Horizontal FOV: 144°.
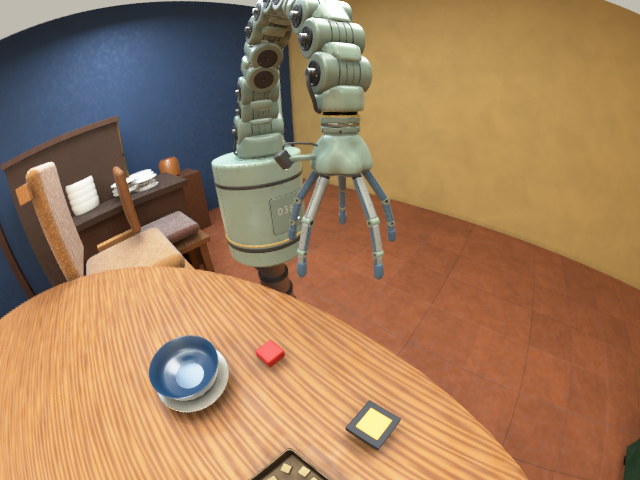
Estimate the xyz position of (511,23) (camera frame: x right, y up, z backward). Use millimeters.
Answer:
(1964, 2220, -1391)

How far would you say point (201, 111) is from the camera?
2.77 metres

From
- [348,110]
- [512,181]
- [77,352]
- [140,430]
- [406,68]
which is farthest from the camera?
[406,68]

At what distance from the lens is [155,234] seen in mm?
1424

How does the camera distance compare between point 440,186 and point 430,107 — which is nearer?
point 430,107

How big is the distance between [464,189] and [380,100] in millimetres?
1540

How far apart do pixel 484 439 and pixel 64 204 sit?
1.97m

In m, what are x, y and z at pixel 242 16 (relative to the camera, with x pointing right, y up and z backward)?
(-1.102, 3.179, -2.529)

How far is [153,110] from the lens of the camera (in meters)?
2.30

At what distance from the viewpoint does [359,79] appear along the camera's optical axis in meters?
0.30

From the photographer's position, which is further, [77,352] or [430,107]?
[430,107]

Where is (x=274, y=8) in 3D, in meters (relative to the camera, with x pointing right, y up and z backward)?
(-0.086, 0.436, -0.336)

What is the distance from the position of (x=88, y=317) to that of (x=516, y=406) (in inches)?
79.42

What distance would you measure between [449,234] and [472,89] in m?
1.65

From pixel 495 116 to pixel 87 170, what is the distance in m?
3.90

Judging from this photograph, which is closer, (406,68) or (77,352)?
(77,352)

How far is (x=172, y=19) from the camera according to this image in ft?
6.24

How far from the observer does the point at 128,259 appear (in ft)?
3.85

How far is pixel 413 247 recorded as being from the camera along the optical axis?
2.35m

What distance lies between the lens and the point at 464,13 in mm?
1661

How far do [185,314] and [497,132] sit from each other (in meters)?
3.06

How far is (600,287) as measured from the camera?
1.46 m

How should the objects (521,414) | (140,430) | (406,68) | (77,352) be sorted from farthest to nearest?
(406,68), (521,414), (77,352), (140,430)
